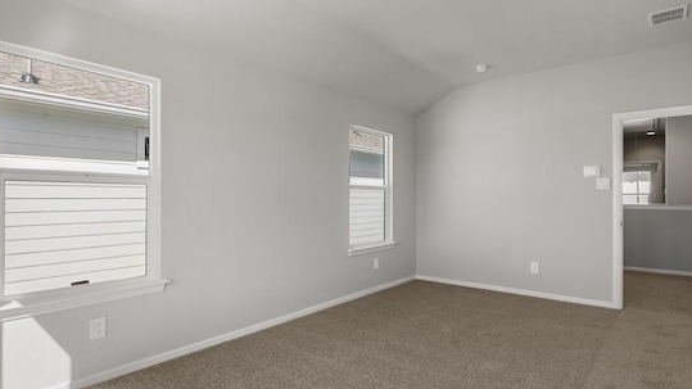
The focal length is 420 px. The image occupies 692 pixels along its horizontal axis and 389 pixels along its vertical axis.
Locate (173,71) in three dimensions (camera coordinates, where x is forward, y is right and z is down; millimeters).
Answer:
(2976, -1218, -876)

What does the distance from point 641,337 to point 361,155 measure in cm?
312

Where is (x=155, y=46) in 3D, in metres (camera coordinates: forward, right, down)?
(2.88, -1.30, -1.01)

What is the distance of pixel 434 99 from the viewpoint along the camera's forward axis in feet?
17.3

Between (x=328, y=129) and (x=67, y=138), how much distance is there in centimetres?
231

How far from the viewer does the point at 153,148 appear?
2891 millimetres

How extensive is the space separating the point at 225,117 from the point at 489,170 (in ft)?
10.5

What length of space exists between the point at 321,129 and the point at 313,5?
4.38 ft

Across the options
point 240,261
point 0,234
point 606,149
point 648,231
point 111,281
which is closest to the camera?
point 0,234

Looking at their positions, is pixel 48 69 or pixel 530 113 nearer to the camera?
pixel 48 69

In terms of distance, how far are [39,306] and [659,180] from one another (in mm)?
10061

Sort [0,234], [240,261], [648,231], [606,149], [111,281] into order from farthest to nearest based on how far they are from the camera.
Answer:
[648,231] → [606,149] → [240,261] → [111,281] → [0,234]

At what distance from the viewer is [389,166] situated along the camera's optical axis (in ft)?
17.0

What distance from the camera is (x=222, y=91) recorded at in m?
3.28

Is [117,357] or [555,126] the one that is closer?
[117,357]

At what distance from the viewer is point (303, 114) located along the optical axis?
4000 millimetres

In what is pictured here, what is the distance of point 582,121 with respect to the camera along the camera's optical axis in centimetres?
432

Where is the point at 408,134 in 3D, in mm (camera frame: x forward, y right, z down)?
(5461, 836, -800)

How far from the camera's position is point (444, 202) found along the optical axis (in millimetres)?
5340

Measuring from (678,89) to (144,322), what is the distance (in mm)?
4934

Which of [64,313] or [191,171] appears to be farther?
[191,171]

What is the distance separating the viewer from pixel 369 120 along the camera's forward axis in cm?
482

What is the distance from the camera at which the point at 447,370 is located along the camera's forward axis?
270cm
